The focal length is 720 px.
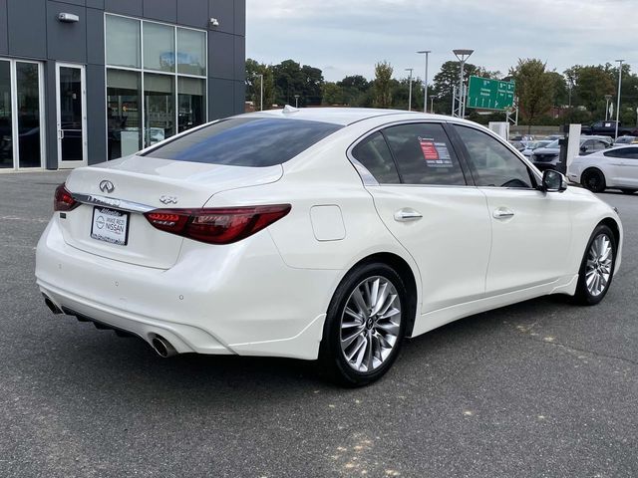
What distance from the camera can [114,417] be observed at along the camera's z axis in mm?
3578

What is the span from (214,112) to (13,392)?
67.5 feet

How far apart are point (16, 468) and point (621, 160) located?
1966 centimetres

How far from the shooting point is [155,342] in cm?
351

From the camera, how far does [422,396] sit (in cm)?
398

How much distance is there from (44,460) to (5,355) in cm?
153

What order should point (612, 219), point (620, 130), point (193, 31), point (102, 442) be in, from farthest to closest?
point (620, 130)
point (193, 31)
point (612, 219)
point (102, 442)

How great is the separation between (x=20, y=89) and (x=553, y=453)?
1825cm

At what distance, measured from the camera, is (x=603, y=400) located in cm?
399

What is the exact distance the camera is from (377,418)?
12.1ft

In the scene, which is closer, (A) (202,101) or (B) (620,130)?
(A) (202,101)

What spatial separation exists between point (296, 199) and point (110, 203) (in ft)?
3.24

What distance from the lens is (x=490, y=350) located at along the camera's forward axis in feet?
15.9

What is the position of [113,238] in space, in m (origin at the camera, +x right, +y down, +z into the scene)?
(-1.07, 0.00, 3.74)

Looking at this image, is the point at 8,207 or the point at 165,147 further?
the point at 8,207

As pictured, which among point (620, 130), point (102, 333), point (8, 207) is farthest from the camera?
point (620, 130)

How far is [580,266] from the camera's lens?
5887 millimetres

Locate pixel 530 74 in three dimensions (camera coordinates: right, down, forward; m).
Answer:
(17.46, -13.60, 59.12)

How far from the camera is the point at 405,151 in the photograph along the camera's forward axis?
175 inches

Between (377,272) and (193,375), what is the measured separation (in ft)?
4.05

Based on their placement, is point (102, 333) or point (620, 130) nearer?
point (102, 333)

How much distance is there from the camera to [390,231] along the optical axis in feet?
13.2

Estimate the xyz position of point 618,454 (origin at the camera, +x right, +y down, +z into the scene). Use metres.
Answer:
(1.40, 1.01, 3.35)
